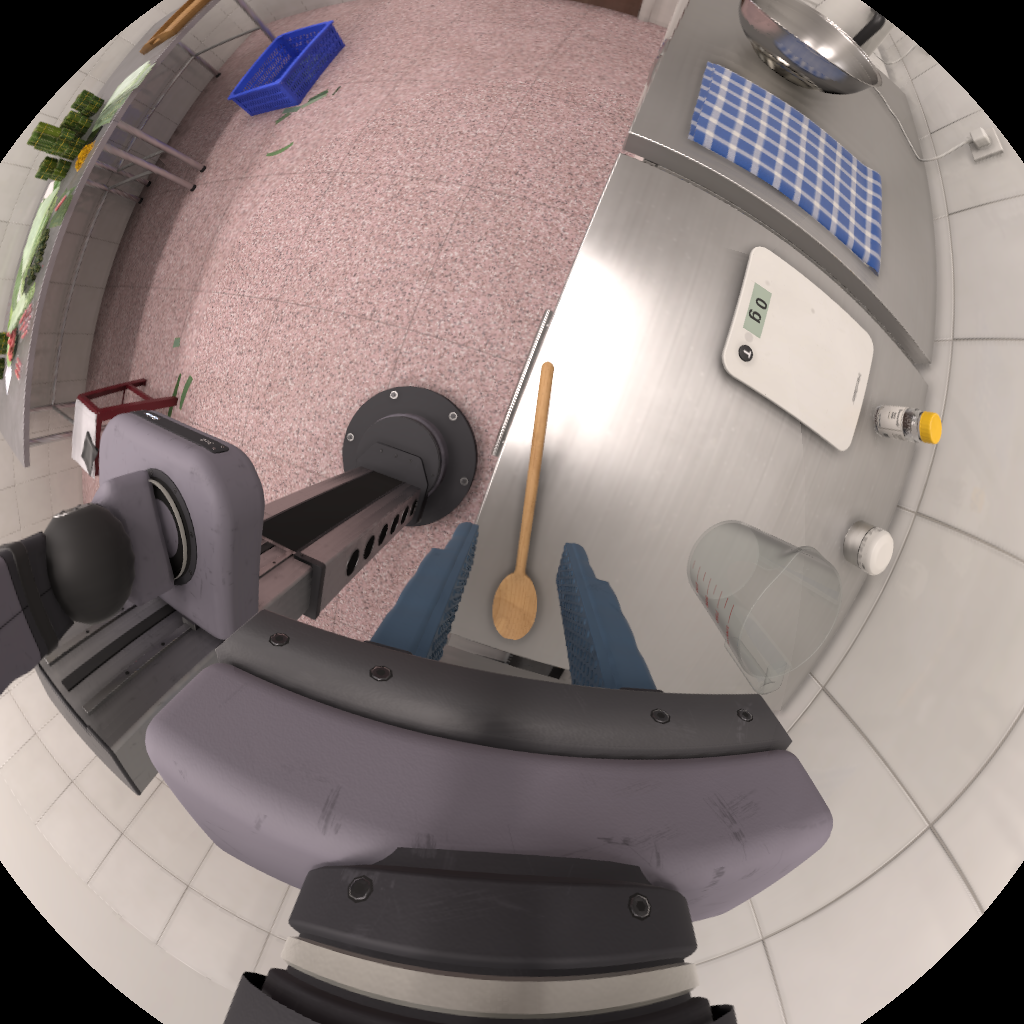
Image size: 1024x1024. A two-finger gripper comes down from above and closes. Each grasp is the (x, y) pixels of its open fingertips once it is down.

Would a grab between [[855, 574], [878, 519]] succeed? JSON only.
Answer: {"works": true}

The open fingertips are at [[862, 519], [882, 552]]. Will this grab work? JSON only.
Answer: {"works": true}

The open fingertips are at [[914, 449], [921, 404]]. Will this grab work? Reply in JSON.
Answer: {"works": true}

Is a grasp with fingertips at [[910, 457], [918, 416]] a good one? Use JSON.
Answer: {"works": false, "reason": "finger_hits_object"}

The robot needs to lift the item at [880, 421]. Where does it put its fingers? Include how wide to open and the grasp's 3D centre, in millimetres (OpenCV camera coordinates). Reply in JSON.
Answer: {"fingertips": [[915, 449], [917, 401]], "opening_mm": 61, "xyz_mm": [497, -106, 253]}

